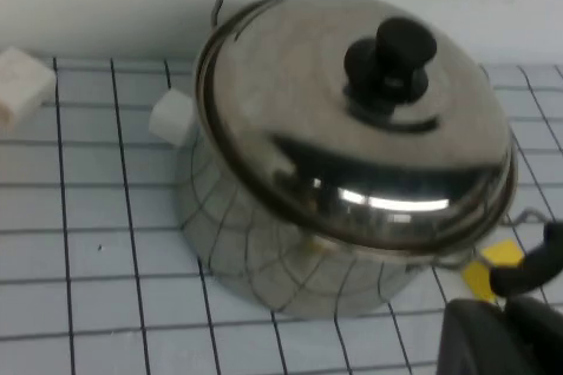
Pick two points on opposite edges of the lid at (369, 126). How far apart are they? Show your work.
Physical span ~ 22.7 cm
Edges: (209, 47), (510, 197)
Span in the image = sqrt((510 - 209)**2 + (197 - 47)**2) = 336 px
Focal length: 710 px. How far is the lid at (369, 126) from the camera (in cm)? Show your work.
Distance = focal length * physical span / span in the image = 710 * 22.7 / 336 = 48.0 cm
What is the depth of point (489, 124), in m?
0.470
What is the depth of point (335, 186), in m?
0.423
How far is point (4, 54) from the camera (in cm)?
59.2
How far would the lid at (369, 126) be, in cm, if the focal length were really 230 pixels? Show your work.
Distance = focal length * physical span / span in the image = 230 * 22.7 / 336 = 15.5 cm
